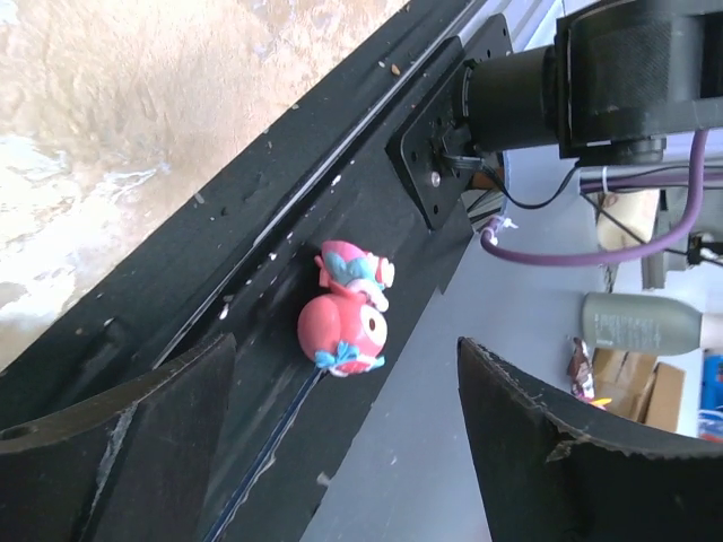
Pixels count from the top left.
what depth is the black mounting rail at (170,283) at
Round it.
approximately 17 cm

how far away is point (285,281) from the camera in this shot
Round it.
approximately 20 cm

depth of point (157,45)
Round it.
approximately 15 cm

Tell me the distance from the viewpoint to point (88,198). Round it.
approximately 14 cm

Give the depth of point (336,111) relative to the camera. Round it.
approximately 24 cm

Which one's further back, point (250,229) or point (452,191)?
point (452,191)

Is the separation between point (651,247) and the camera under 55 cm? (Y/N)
Y

